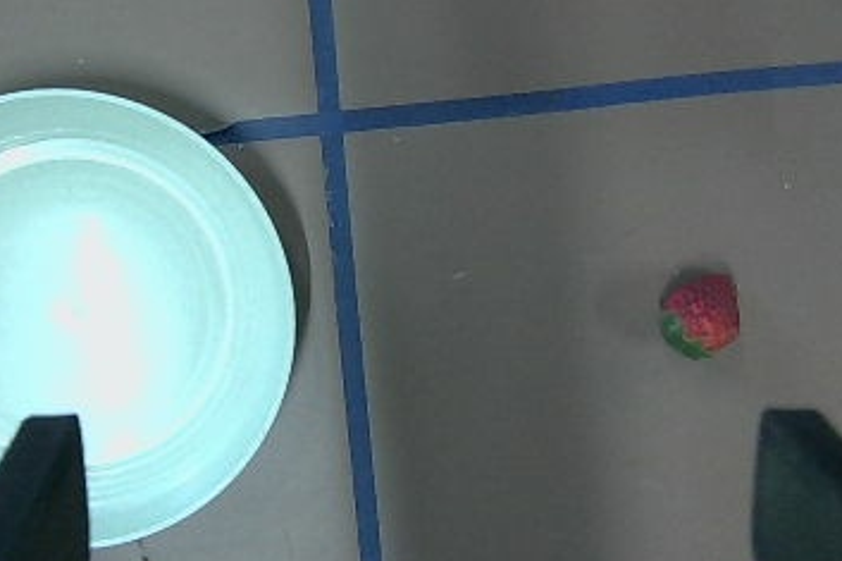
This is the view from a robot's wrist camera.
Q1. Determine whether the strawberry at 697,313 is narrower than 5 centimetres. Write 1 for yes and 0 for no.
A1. 1

